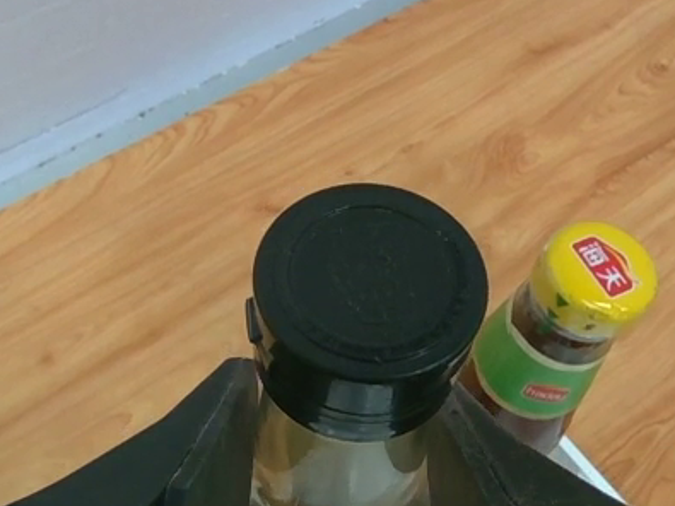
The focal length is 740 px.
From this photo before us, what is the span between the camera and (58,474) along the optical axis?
34.3 cm

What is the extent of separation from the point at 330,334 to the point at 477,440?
1.02 inches

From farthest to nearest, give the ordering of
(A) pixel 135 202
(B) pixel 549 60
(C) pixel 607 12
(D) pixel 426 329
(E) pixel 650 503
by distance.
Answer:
(C) pixel 607 12 → (B) pixel 549 60 → (A) pixel 135 202 → (E) pixel 650 503 → (D) pixel 426 329

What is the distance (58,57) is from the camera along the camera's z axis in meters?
0.416

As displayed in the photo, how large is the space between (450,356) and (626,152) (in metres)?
0.442

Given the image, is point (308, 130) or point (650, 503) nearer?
point (650, 503)

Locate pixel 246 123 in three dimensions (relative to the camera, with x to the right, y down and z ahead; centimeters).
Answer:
(-5.7, -8.1, 47.5)

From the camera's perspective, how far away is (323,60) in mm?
513

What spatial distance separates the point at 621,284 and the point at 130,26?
1.114 feet

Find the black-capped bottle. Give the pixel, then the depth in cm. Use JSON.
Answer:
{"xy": [368, 288], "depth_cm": 10.1}

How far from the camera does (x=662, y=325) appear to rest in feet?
1.387

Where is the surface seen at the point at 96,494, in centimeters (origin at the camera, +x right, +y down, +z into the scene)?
(-2.7, 2.7, 8.1)

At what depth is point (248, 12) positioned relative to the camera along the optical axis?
49.7 centimetres

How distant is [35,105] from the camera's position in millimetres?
427

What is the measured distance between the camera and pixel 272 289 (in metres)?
0.101

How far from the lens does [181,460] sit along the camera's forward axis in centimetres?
9.3

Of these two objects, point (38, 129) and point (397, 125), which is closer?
point (38, 129)

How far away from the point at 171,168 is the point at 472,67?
0.734 ft
